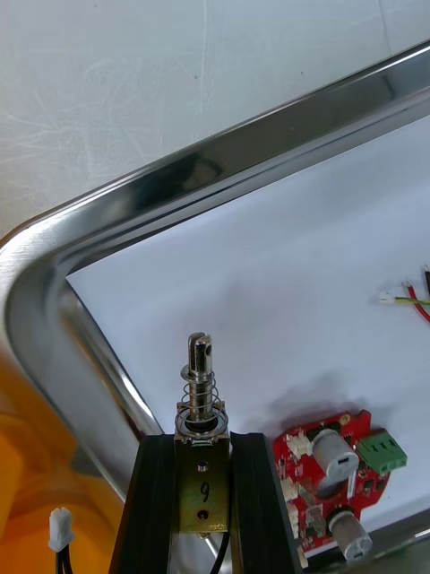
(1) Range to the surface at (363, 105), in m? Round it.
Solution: approximately 0.10 metres
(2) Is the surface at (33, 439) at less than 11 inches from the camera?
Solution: yes
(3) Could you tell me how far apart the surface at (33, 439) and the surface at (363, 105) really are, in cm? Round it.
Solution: approximately 18 centimetres
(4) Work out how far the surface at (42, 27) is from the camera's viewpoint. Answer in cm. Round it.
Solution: approximately 11 centimetres
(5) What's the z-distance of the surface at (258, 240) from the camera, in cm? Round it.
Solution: approximately 14 centimetres
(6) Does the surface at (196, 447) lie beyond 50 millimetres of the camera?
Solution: yes
